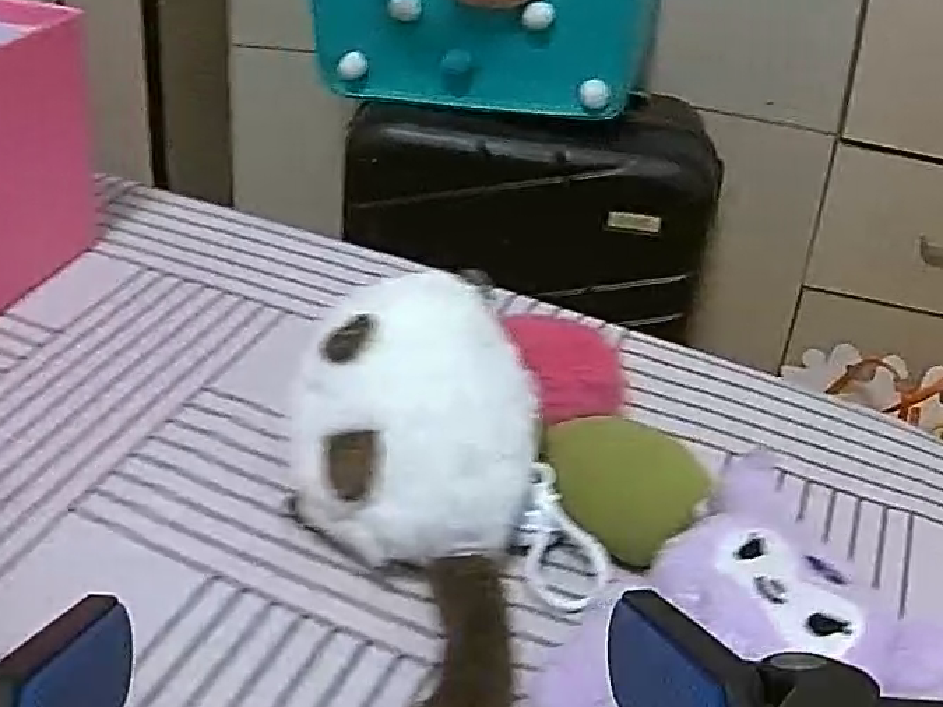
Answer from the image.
Prompt: If this photo were flipped top-to-bottom, would the white plush near (439, 386) be to the right or left of the purple plush near (749, 574)?
Response: left

Prompt: If the purple plush near (749, 574) and the white plush near (439, 386) were accidentally swapped, on which side of the white plush near (439, 386) would the purple plush near (749, 574) then be, left or right?
Response: left

